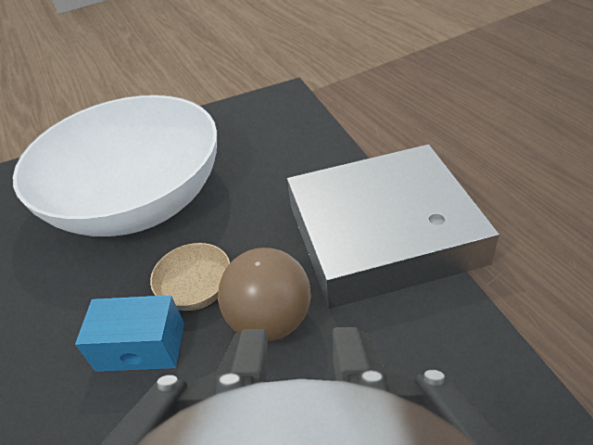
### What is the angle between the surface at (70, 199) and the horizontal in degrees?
36 degrees

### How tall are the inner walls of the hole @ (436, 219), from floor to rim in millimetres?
4 mm

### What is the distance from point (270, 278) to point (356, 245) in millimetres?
84 mm

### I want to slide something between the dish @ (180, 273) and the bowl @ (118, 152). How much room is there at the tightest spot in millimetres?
29 mm

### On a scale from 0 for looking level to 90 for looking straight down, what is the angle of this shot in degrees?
44 degrees

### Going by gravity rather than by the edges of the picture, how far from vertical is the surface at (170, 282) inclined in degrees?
90 degrees

